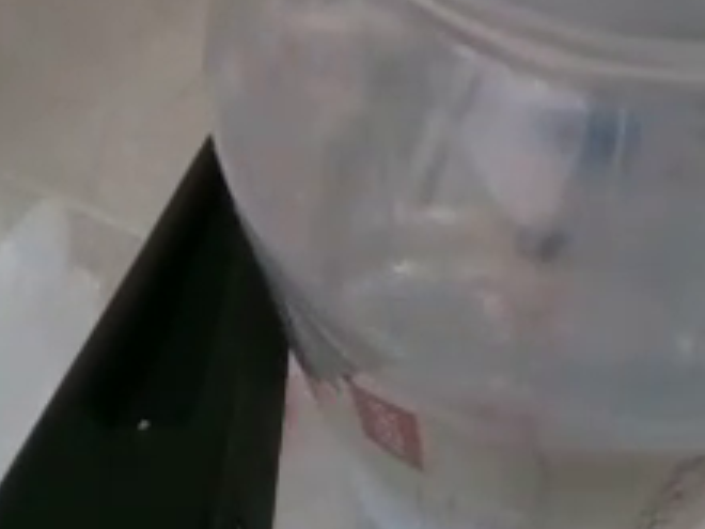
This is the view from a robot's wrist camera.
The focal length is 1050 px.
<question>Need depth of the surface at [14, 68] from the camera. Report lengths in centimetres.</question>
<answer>24.7 centimetres, roughly.</answer>
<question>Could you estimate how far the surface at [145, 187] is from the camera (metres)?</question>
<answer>Its depth is about 0.243 metres.</answer>
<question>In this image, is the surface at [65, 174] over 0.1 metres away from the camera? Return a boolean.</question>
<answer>true</answer>
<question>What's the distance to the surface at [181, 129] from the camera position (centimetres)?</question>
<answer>It's about 24.6 centimetres away.</answer>
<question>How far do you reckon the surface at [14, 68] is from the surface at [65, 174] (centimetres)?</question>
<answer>My estimate is 2.9 centimetres.</answer>
